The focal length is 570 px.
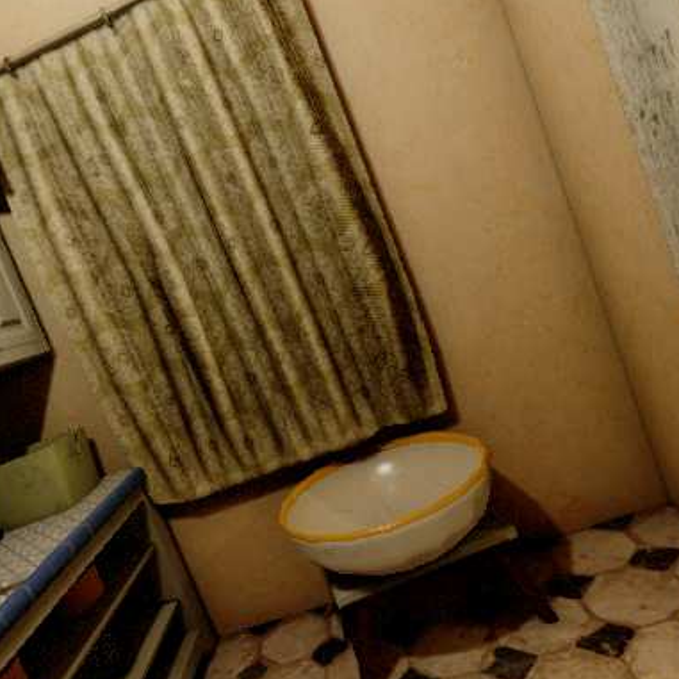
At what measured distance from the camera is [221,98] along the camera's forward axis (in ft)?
6.33

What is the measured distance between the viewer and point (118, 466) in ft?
7.24

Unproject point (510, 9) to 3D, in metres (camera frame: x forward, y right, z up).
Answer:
(1.98, 0.54, 1.07)

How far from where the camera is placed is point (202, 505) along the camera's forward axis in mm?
2232

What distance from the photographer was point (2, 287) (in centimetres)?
192

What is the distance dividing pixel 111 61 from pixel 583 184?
1639 millimetres

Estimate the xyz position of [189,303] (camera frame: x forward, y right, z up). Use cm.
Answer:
(197, -54, 12)

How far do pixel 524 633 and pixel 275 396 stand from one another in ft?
3.58

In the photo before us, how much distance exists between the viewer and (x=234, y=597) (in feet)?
7.49

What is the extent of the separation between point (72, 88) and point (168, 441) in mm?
1319

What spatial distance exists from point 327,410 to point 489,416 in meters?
0.61

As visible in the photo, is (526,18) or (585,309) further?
(585,309)

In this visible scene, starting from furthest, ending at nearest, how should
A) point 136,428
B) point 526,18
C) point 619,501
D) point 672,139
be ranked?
point 619,501
point 136,428
point 526,18
point 672,139

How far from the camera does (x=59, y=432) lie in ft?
7.18

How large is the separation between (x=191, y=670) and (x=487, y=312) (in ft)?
5.50

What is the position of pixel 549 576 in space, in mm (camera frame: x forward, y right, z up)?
(2038, 701, -813)

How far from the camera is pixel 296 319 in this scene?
205cm

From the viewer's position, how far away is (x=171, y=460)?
6.94 ft

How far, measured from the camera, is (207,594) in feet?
7.48

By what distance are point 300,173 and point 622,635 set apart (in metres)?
1.69

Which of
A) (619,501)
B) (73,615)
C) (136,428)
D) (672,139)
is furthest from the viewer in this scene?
(619,501)
